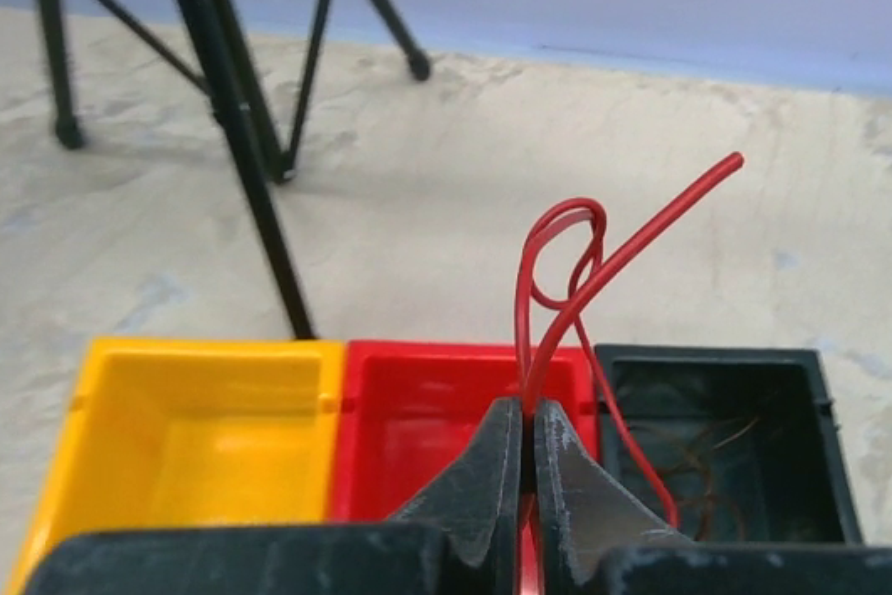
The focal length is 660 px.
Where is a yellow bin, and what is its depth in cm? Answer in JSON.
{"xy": [183, 434], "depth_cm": 37.0}
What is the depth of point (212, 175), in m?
0.459
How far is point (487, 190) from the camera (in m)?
0.473
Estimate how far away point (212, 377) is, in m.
0.327
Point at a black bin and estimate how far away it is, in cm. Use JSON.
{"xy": [733, 426], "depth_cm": 39.6}
